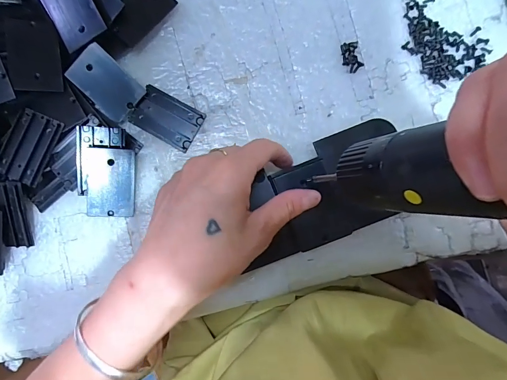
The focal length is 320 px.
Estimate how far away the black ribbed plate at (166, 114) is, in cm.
26.0
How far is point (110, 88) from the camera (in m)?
0.252
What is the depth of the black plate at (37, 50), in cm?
24.3
